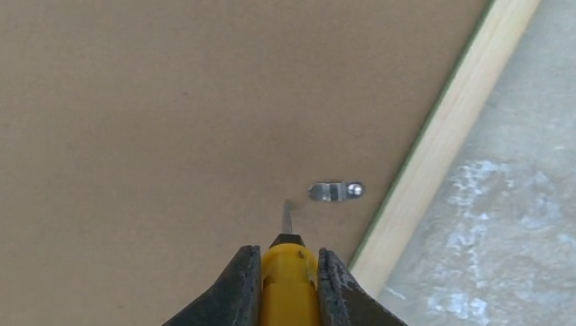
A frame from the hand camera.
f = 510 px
Depth estimate for the spot at [444, 56], please. In millimeters, please. -> About 206 mm.
Compute the depth of the spot at [107, 26] in camera coordinates. In millimeters, please. -> About 214 mm.
From the viewpoint of this shot, is the spot at [343, 134] under 300 mm away? Yes or no? -> Yes.
How far off is the spot at [343, 134] from the spot at [359, 123]? In millimeters, please. -> About 8 mm.
Give me the range from the camera to the spot at [185, 296]. In millimeters, please. -> About 229 mm.
